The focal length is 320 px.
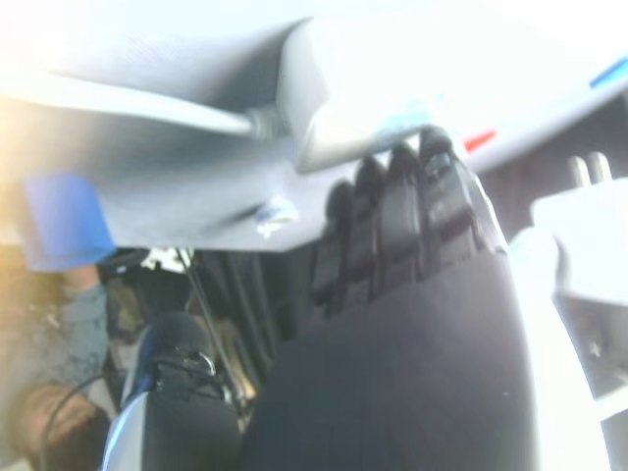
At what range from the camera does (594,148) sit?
59.8cm

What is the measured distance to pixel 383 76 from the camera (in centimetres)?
11.1

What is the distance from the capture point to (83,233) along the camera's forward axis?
135mm

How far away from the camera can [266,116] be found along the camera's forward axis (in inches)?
4.89

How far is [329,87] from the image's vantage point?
103mm

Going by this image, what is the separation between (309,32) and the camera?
10.3 centimetres

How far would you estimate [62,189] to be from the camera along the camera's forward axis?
0.134m
